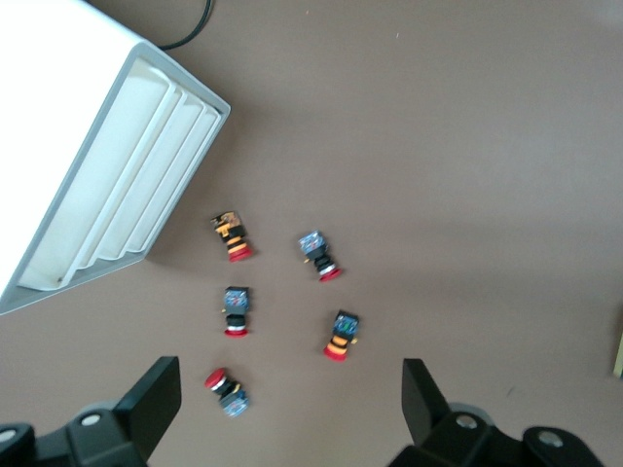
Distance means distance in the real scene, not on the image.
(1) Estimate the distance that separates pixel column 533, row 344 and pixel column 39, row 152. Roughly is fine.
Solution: 0.71 m
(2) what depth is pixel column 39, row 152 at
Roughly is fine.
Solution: 0.32 m
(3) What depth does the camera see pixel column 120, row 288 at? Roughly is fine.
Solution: 0.63 m
